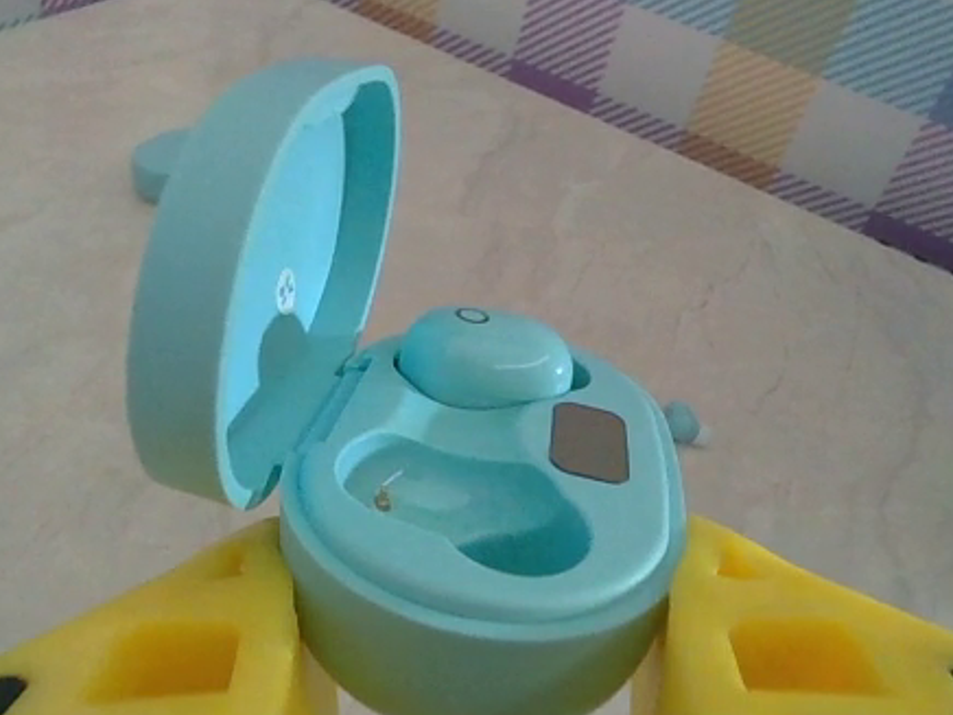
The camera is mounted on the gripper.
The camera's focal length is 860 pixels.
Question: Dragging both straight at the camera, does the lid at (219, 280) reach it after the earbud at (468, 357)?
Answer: no

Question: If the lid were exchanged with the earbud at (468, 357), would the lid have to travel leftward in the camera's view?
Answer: no

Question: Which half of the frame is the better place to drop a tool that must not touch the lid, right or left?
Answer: right

